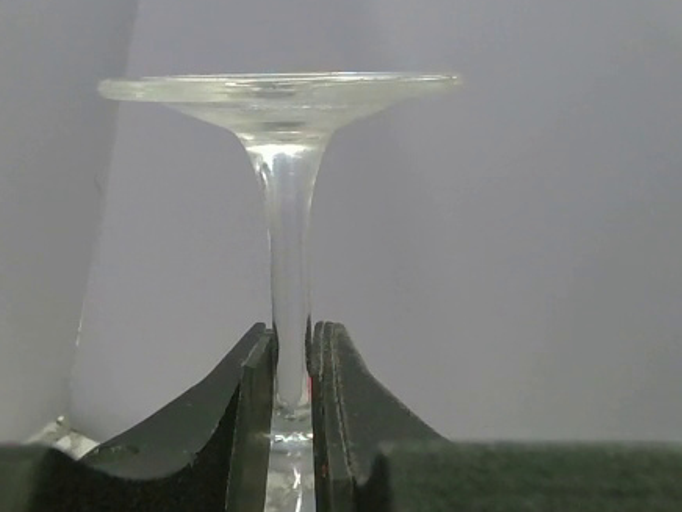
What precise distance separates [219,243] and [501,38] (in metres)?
0.464

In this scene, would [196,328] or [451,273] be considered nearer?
[451,273]

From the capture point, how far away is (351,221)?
81.3 centimetres

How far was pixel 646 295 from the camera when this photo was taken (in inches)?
29.36

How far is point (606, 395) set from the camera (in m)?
0.783

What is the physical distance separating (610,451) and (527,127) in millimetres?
752

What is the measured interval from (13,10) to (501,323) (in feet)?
2.191

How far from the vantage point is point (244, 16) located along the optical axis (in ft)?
2.592

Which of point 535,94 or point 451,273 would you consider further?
point 451,273

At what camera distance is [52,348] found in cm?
91.0

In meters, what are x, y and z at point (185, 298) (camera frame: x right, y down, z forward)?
(-0.234, 0.064, 0.917)

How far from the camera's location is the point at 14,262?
0.762 meters

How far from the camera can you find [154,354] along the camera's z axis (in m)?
0.949

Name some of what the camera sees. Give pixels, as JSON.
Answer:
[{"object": "clear wine glass", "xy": [285, 223]}]

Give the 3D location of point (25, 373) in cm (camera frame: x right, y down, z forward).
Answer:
(-45.4, 16.9, 86.5)

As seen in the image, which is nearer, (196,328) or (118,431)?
(196,328)

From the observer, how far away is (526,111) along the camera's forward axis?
28.91 inches

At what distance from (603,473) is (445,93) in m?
0.757
